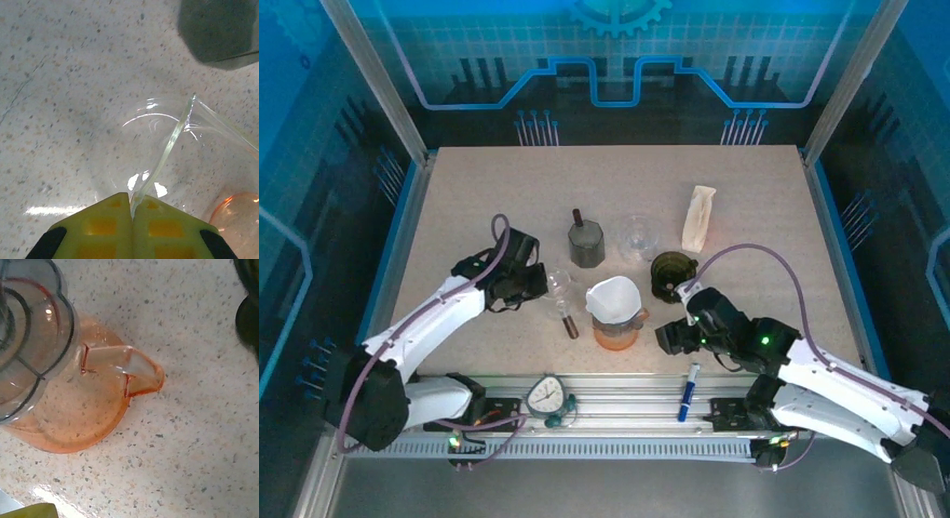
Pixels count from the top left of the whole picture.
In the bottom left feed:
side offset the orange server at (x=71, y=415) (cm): 7.2 to the left
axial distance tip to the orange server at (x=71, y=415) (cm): 13.3
